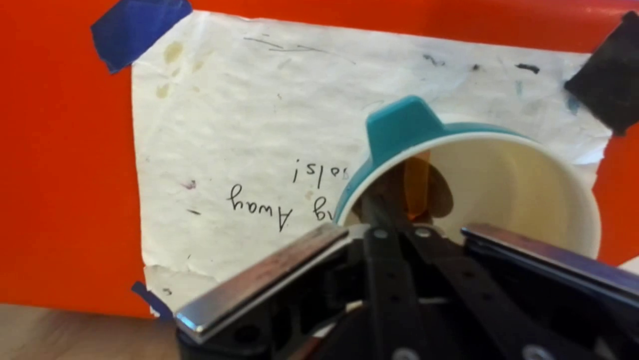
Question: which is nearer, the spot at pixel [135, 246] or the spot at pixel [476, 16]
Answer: That would be the spot at pixel [476, 16].

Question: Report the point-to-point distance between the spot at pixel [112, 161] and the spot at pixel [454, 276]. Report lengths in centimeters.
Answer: Around 21.9cm.

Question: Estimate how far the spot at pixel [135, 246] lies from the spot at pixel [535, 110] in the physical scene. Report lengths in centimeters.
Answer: Roughly 27.2cm in a straight line.

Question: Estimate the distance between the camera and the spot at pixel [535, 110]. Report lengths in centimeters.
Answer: I'd say 21.2cm.

